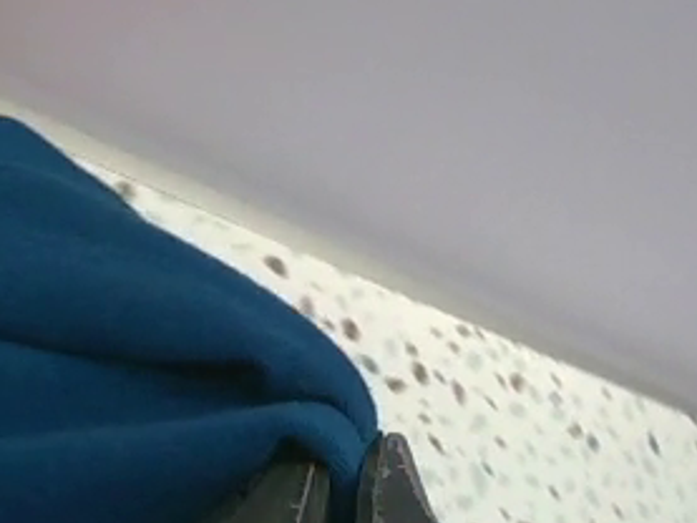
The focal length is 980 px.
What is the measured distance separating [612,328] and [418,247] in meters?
0.223

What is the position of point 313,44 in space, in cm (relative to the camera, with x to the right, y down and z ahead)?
(-2.3, -14.3, 65.1)

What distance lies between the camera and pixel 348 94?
2.252 ft

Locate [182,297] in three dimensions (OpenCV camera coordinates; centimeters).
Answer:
(-2.4, 0.5, 14.7)

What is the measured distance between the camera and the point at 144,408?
14.5 centimetres

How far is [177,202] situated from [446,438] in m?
0.281

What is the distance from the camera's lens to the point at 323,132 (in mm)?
719

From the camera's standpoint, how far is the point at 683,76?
0.656 meters

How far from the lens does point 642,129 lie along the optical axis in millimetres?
700

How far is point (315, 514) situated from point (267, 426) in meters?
0.028

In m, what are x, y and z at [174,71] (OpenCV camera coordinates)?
(-0.117, -0.129, 0.678)

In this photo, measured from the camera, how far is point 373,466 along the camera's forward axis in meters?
0.120

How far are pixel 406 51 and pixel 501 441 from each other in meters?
0.347

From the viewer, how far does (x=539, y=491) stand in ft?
2.671

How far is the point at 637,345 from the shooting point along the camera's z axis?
940 mm

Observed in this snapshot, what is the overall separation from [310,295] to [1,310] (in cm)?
62.5

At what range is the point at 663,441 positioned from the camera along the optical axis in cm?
94.3
